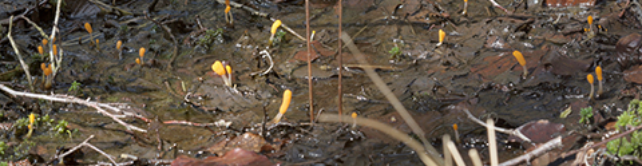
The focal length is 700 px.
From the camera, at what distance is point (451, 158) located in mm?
2739

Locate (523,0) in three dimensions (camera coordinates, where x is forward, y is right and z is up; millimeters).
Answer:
(4151, 1202, 488)

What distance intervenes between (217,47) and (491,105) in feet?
5.26

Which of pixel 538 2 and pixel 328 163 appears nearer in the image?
pixel 328 163

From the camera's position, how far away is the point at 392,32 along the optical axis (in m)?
3.99

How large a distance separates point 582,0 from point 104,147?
2.77 meters

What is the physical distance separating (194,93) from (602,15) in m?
2.28

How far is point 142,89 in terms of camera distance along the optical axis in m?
3.60

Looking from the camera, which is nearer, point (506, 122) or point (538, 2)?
point (506, 122)

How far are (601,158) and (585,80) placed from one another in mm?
885

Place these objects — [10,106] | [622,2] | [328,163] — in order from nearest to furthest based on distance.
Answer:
[328,163] < [10,106] < [622,2]

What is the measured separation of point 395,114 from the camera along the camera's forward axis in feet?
10.3

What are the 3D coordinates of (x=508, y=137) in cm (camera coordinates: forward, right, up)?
(287, 77, -22)

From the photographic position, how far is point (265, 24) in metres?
4.17

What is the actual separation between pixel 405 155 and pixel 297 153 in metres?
0.46

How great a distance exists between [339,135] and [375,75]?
1.92ft

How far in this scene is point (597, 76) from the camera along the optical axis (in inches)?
125

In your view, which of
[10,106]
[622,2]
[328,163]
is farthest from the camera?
[622,2]

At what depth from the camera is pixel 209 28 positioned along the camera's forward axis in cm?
413

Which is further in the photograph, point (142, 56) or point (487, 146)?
point (142, 56)

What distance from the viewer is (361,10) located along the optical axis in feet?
14.0

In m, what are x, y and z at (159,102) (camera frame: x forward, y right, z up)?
(3.46, -0.80, -0.10)

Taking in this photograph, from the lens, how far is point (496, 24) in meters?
3.95
